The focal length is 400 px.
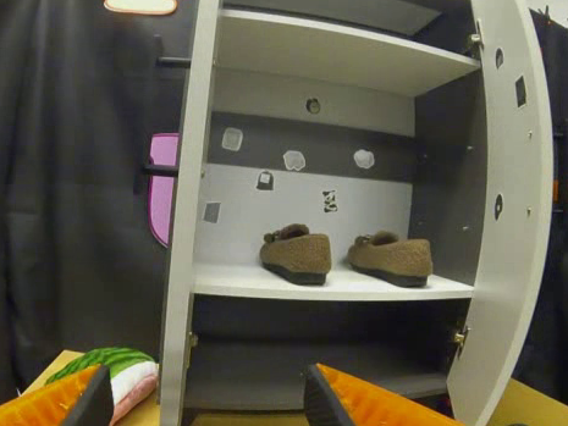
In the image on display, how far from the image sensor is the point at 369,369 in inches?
24.71

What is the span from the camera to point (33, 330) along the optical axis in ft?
2.289

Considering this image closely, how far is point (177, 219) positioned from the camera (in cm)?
25.1

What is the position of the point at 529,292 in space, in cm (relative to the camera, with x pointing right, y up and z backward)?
(34.4, -12.3, -45.1)

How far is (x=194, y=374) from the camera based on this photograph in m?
0.542

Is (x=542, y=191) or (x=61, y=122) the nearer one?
(x=542, y=191)

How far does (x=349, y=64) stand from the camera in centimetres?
67.1

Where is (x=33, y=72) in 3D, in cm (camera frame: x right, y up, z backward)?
(-53.0, 35.1, -66.7)

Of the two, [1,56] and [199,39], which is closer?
[199,39]

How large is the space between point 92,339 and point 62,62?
0.751 metres

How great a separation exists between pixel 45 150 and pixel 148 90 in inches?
10.66

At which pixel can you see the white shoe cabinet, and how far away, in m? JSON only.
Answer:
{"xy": [334, 55], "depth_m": 0.638}

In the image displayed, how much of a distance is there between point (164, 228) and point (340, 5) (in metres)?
0.661

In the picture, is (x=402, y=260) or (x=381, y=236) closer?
(x=402, y=260)

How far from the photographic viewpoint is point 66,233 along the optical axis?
2.514ft

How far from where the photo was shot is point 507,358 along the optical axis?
459mm

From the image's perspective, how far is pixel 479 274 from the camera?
57.0 centimetres

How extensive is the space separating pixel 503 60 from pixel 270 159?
0.494 m
